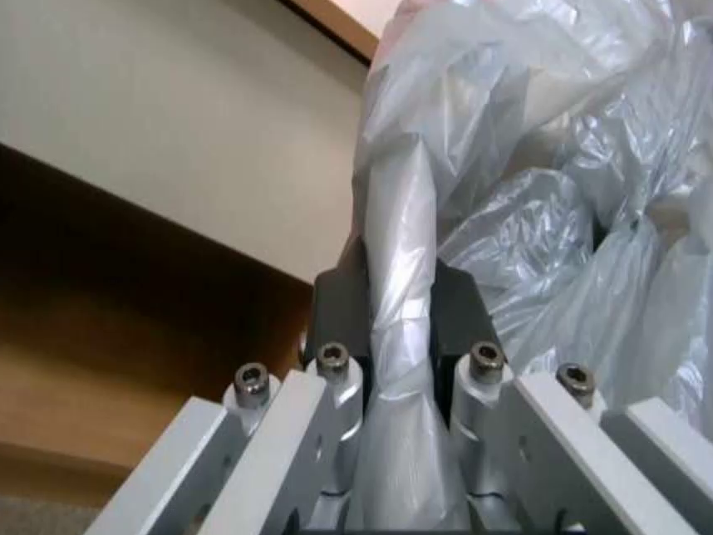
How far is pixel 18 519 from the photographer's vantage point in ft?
1.241

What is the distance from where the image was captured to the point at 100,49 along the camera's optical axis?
9.84 inches

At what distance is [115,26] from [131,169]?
0.232ft

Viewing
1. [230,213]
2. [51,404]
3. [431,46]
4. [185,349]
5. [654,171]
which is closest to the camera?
[431,46]

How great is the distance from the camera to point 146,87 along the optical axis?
264mm

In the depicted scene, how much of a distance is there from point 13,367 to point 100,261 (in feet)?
0.606

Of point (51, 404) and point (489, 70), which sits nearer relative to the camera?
point (489, 70)

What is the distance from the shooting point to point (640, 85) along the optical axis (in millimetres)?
182

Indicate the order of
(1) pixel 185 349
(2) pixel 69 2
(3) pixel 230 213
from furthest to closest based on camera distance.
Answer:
(1) pixel 185 349 > (3) pixel 230 213 > (2) pixel 69 2

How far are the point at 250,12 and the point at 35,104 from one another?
146 mm

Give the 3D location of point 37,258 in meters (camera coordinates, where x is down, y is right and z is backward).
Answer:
(-0.008, -0.411, -0.508)

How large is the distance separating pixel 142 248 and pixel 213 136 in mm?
405

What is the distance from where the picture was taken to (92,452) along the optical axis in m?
0.388

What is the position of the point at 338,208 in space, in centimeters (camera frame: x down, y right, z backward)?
(-3.6, -1.5, -33.3)

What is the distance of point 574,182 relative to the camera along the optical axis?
180 millimetres

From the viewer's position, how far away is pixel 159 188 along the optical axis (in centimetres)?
29.0

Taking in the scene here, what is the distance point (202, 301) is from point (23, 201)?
26.1 cm

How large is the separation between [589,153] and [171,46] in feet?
0.814

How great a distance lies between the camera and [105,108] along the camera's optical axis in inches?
10.36

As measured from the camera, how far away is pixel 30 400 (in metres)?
0.388

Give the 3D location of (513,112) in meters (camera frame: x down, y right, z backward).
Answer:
(-0.044, 0.059, -0.153)

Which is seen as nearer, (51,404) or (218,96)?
(218,96)

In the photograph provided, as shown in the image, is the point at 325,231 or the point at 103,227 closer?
the point at 325,231
